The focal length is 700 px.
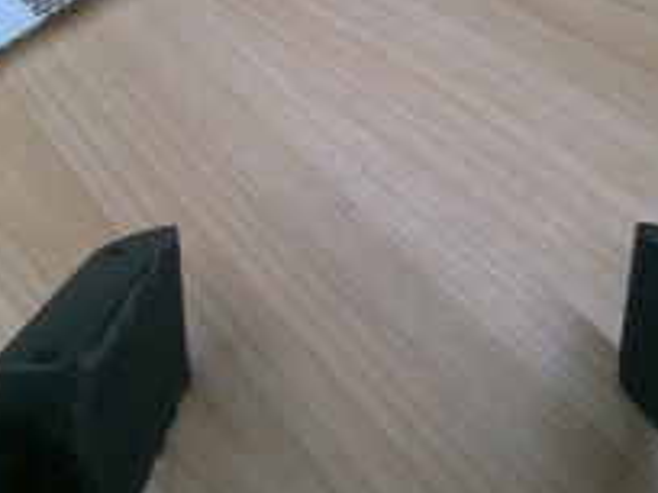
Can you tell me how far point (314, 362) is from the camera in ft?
0.352

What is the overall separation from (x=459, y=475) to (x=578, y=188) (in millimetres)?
54

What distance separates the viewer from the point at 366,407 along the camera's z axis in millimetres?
104

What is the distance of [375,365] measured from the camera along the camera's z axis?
0.107m

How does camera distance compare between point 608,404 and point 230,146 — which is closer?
point 608,404

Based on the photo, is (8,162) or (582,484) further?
(8,162)

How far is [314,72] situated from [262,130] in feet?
0.055

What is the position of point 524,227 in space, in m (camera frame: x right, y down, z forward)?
(0.033, -0.003, 0.117)

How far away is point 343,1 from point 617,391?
0.302ft

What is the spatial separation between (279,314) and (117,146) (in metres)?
0.045

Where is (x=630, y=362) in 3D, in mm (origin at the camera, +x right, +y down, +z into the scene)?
(43, 17, 100)

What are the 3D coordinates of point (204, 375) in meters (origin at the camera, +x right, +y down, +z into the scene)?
(-0.019, 0.019, 0.107)

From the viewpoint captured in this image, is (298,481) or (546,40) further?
(546,40)

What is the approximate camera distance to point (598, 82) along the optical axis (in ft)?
0.434

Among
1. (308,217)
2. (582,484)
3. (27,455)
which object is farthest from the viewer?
(308,217)

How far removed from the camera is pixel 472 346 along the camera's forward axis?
108mm

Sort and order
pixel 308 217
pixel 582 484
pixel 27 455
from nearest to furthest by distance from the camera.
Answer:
pixel 27 455
pixel 582 484
pixel 308 217

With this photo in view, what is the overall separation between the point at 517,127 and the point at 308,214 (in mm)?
42

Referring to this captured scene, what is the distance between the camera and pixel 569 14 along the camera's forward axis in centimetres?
14.1

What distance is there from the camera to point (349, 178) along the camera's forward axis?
0.123 meters

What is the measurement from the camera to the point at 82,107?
0.132 meters

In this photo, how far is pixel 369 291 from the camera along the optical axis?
113mm

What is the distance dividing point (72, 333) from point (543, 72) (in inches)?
4.06
